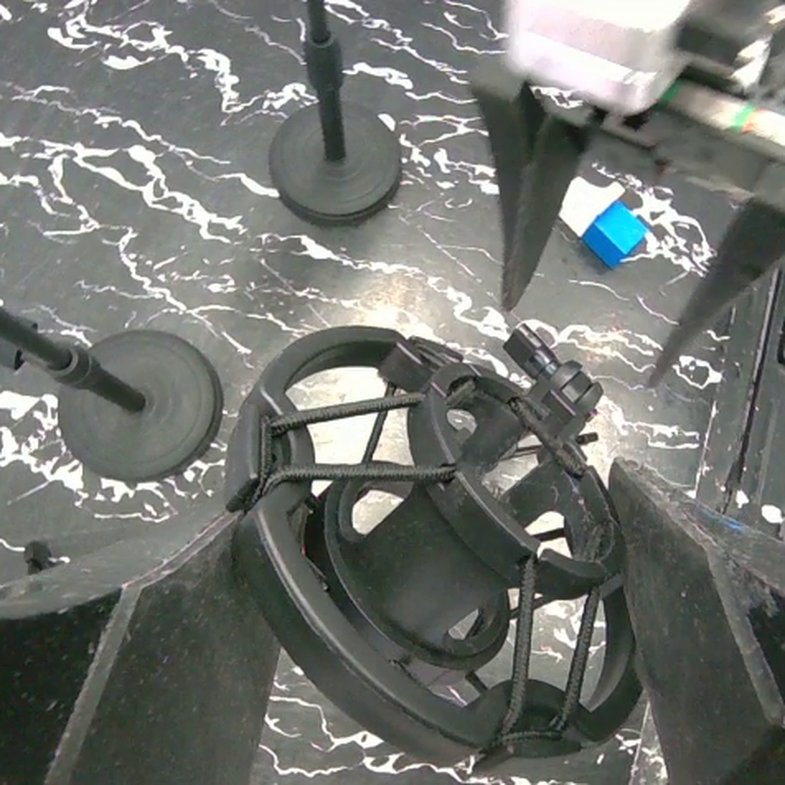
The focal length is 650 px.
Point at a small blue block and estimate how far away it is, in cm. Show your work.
Pixel: (615, 233)
Edges: (596, 253), (634, 215)
Size in pixels = sqrt((634 - 596)^2 + (253 - 215)^2) = 54 px
Real size ≈ 4.3 cm
Depth = focal length * real size / size in pixels = 650 * 4.3 / 54 = 51.8 cm
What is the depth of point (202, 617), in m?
0.087
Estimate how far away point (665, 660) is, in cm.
10.6
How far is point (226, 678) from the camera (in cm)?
9.7
